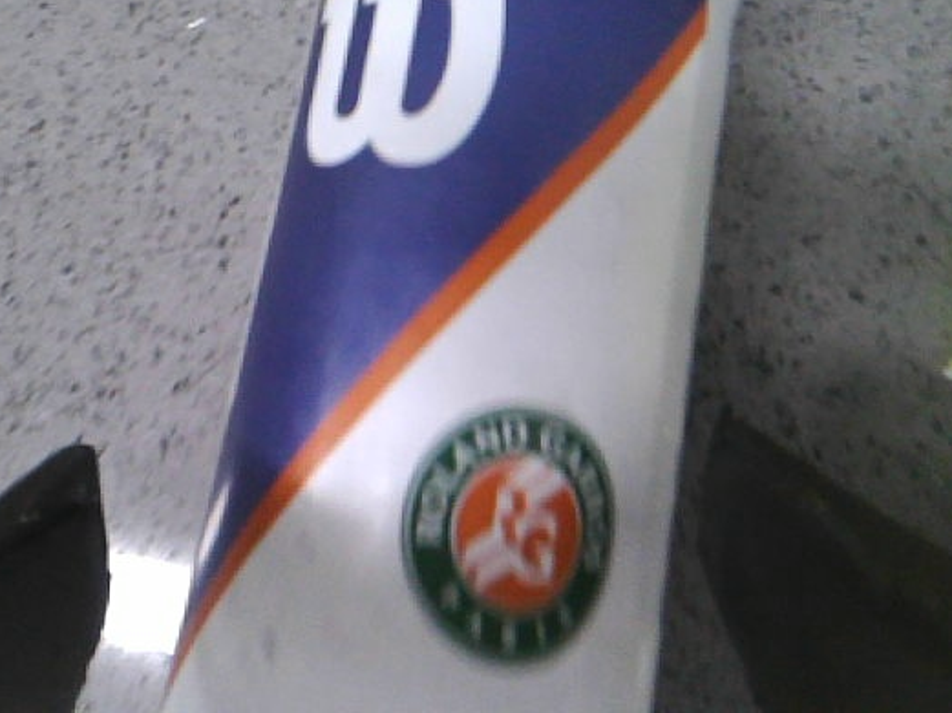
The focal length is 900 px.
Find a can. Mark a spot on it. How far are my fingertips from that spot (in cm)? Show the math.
Where the fingertips would meet: pixel (410, 500), depth ≈ 11.7 cm
Can: pixel (435, 534), depth ≈ 11.2 cm
Ahead = object depth − fingertip depth = 11.2 − 11.7 = -0.5 cm
Right of the fingertips ≈ 0.3 cm
Down from the fingertips ≈ 0.3 cm
Distance = √(ahead² + right² + down²) = √((-0.5)² + 0.3² + 0.3²) = 0.7 cm
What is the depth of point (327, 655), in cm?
11.2
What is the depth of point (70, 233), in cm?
20.8
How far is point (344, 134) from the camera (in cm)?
13.0
